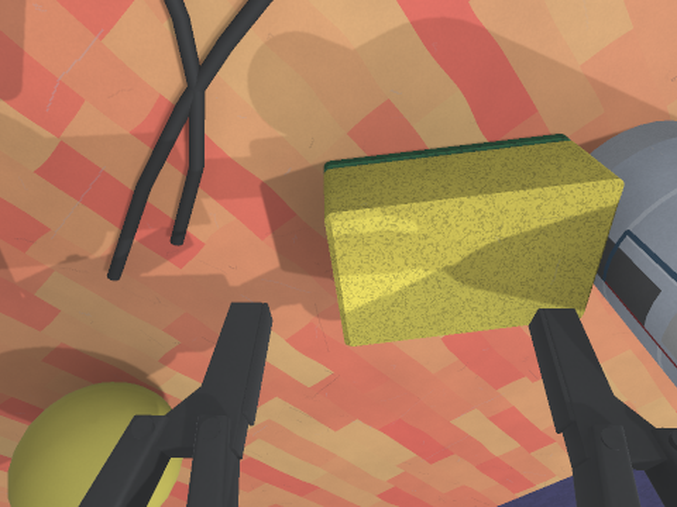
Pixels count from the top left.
[request] What's the straight distance from the ball seen at (81, 445) over to the sponge seen at (464, 235)? Tell me briefly.
[reply] They're about 17.3 centimeters apart.
[request] Need depth of the sponge seen at (464, 235) from the camera. Tell me briefly.
[reply] I'd say 13.3 centimeters.
[request] Camera distance of the surface at (446, 252)? Tell me briefly.
[reply] About 13.6 centimeters.
[request] So how far away from us is the ball seen at (81, 445) in this picture? Tell me briefly.
[reply] Roughly 17.9 centimeters.
[request] What is the distance between the camera and the surface at (353, 235)? Tell me briefly.
[reply] Roughly 13.1 centimeters from the viewpoint.
